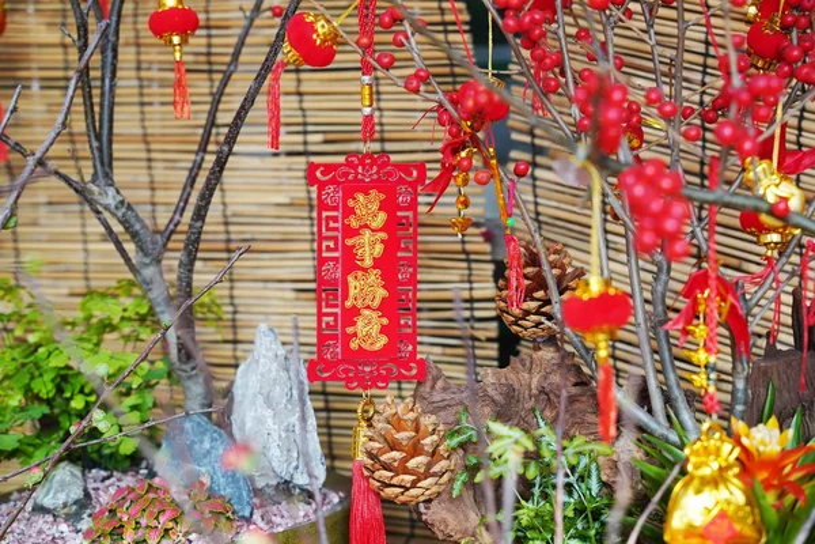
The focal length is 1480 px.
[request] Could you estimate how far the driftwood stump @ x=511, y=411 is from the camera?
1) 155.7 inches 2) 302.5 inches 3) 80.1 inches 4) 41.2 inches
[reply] 4
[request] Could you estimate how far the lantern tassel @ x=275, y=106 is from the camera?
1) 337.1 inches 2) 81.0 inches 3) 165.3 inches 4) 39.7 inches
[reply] 4
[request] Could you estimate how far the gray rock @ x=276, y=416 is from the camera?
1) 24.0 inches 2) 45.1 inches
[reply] 2
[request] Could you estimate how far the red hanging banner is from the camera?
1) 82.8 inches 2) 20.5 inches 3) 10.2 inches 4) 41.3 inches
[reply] 4
